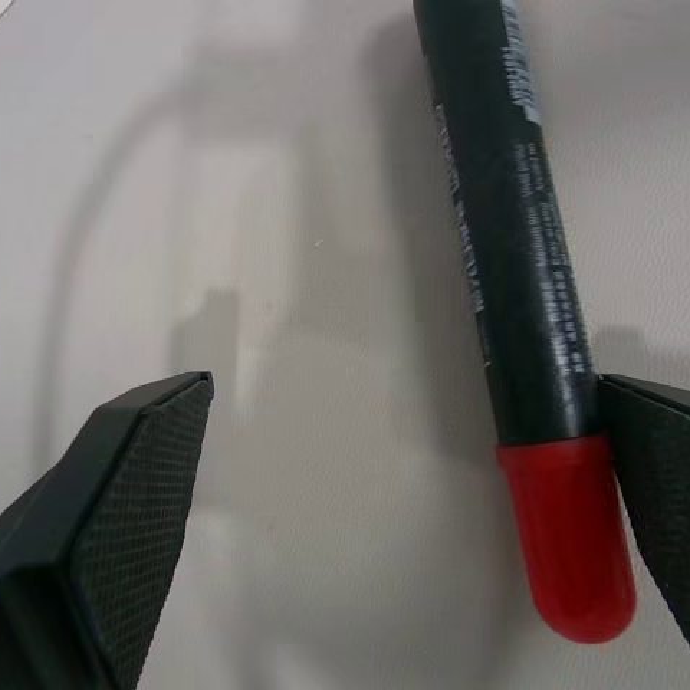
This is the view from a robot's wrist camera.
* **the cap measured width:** 1.7 centimetres
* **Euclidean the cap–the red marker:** 4.1 centimetres
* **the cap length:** 3.2 centimetres
